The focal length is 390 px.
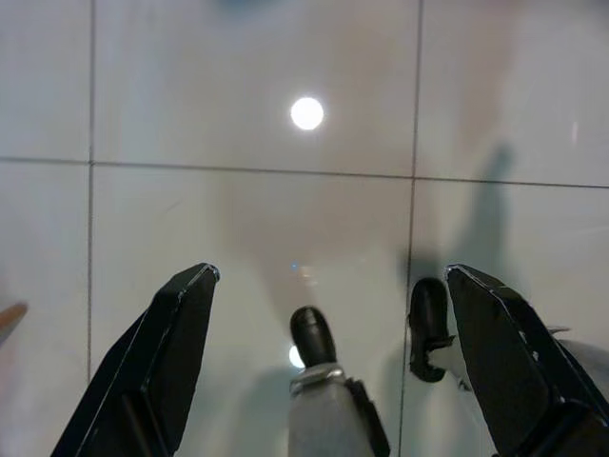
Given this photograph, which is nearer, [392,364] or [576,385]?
[576,385]

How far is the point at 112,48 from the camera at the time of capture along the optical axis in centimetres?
62.5

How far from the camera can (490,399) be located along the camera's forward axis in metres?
0.087

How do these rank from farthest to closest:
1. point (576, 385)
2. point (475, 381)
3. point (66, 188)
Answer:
1. point (66, 188)
2. point (475, 381)
3. point (576, 385)

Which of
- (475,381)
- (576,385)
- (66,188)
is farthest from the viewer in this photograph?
(66,188)

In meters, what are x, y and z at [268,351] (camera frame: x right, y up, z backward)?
(-0.070, -0.219, -0.684)

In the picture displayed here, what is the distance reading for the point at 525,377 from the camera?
7.5 centimetres

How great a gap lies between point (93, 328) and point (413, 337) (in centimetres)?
55.1

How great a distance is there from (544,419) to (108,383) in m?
0.078

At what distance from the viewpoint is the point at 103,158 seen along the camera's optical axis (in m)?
0.636

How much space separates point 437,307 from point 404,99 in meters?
0.370

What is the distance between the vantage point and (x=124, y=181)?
2.109 feet

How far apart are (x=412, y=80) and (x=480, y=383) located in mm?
681

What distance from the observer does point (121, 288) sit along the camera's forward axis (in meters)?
0.655

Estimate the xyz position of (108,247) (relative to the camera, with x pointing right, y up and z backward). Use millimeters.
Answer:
(-337, -32, -648)

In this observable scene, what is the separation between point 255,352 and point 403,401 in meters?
0.287

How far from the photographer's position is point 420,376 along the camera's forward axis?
26.62 inches

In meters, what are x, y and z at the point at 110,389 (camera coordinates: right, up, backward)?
(-0.035, -0.029, -0.068)

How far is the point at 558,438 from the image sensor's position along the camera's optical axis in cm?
6.8

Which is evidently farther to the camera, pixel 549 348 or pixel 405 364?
pixel 405 364

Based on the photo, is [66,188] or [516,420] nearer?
[516,420]

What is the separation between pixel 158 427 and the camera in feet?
0.238
